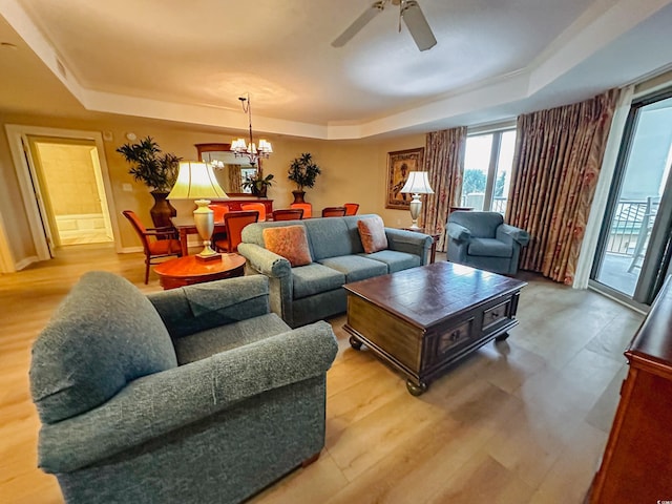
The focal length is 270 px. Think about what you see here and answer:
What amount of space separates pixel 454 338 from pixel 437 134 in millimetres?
4503

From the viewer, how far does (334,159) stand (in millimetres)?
6648

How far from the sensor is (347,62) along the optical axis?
3061 mm

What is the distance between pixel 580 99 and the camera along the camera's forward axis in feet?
10.6

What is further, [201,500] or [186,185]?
[186,185]

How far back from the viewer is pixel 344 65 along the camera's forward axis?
10.3 ft

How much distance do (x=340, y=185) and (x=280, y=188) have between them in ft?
4.93

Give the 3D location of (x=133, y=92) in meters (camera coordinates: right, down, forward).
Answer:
(-2.92, -2.30, 3.95)

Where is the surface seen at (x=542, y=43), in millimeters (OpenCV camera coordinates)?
(1985, -2005, 2633)

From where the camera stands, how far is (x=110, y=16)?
2256mm

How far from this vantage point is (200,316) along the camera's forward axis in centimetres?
150

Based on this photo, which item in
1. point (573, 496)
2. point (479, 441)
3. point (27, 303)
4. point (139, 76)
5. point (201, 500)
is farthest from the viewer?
point (139, 76)

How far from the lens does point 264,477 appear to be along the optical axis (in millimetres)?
1067

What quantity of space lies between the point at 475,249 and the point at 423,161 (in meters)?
2.61

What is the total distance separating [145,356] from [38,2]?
9.87 feet

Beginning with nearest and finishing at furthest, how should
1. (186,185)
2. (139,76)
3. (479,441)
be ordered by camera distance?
(479,441) < (186,185) < (139,76)

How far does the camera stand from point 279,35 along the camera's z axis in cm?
254

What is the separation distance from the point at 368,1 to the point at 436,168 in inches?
140

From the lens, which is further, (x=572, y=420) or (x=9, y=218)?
(x=9, y=218)

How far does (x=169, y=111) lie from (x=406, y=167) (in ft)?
14.6

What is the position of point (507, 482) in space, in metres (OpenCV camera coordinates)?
(0.74, 0.99, 1.17)

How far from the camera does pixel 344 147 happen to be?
660cm

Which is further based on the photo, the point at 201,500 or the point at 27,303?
the point at 27,303
